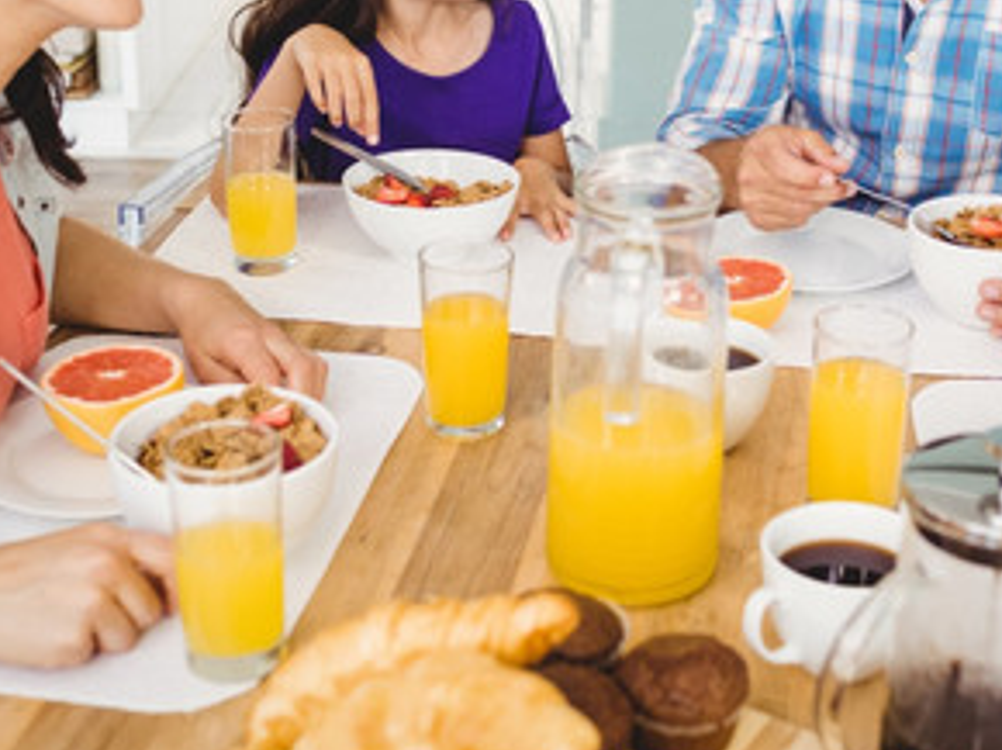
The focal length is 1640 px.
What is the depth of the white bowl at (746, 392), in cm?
125.7
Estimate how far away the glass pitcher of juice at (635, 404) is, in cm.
105.5
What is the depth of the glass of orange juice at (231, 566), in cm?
97.3
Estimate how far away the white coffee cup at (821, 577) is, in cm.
97.2
